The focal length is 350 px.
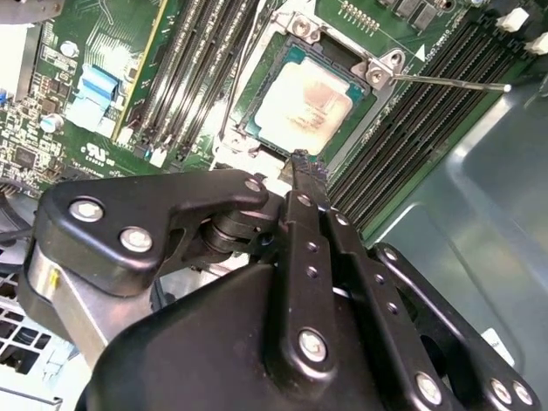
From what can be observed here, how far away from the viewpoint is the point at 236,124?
0.195m

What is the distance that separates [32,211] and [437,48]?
283mm

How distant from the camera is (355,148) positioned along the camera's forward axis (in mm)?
206

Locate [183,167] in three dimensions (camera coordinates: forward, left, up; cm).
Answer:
(21.3, 5.5, 2.4)

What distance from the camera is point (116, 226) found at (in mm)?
70

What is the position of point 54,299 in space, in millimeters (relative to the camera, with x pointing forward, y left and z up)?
(73, 46, -20)

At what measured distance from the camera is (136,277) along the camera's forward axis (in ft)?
0.220

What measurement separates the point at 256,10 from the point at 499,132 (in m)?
0.144

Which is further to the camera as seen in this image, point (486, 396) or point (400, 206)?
point (400, 206)

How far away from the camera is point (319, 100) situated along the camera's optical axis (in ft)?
0.600

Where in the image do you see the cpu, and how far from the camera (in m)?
(305, 103), 0.184 m

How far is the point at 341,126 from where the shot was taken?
0.648 feet

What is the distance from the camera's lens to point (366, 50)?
0.176m

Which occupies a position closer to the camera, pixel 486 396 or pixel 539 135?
pixel 486 396

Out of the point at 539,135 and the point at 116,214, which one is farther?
the point at 539,135

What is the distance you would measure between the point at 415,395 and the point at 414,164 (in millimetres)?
168

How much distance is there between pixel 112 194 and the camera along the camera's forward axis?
0.077 metres

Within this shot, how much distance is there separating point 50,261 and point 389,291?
80 mm
